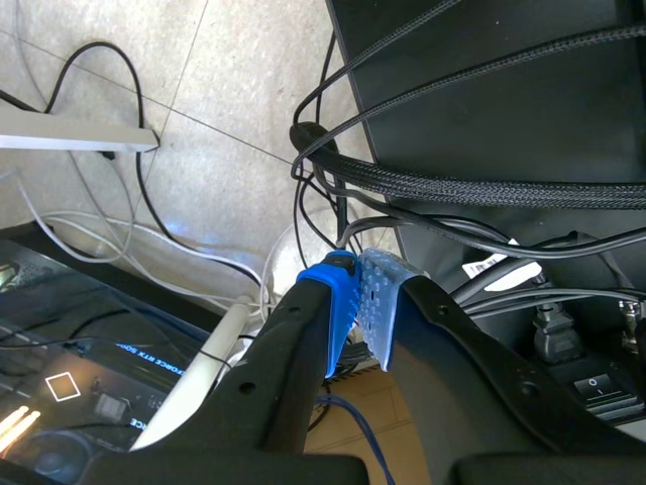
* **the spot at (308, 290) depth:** 10.0cm
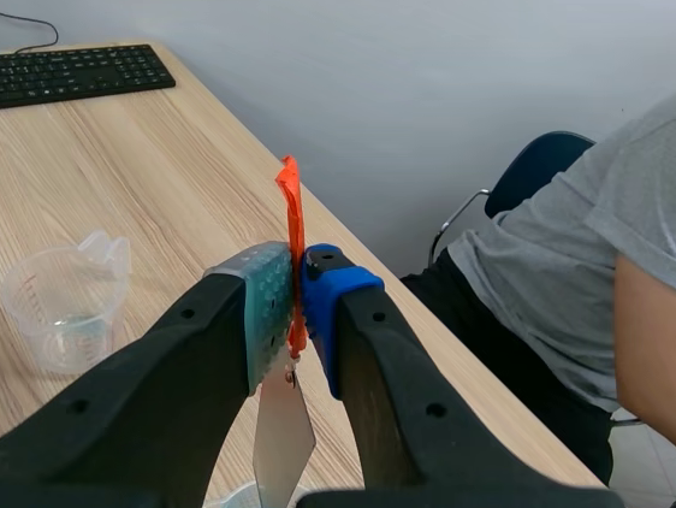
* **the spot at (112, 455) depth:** 6.1cm
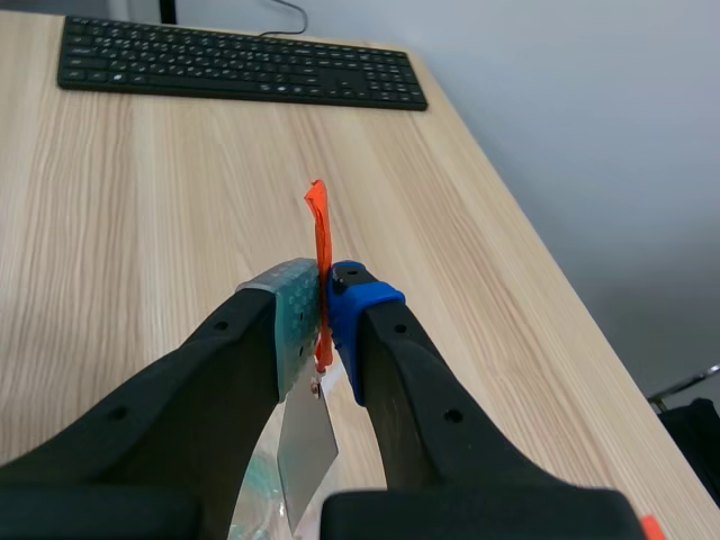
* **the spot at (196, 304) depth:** 33.4cm
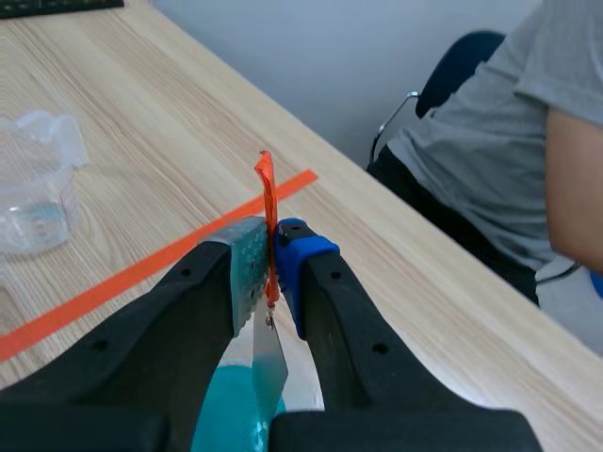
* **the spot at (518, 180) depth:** 60.9cm
